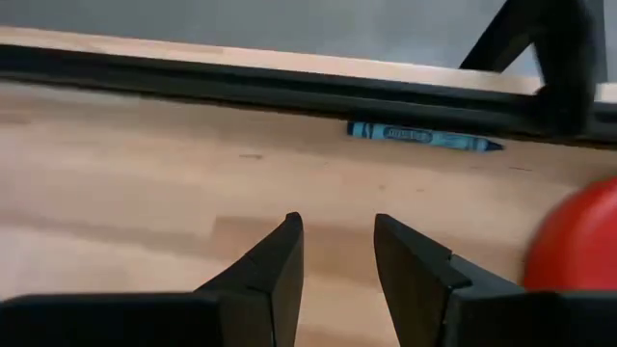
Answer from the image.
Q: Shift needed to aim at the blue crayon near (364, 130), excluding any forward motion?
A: Right 2.0cm; up 1.2cm.
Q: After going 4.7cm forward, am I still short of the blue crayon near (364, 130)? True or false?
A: True.
